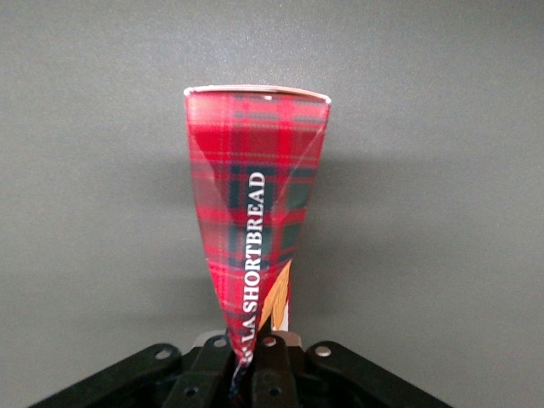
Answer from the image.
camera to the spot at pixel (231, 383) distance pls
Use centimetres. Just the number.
10.6
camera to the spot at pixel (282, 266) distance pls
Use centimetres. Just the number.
10.2
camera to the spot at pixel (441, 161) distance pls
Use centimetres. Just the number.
19.8
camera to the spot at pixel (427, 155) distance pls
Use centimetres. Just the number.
19.7
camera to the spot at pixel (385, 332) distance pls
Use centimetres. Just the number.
22.1
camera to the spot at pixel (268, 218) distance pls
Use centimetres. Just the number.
9.4
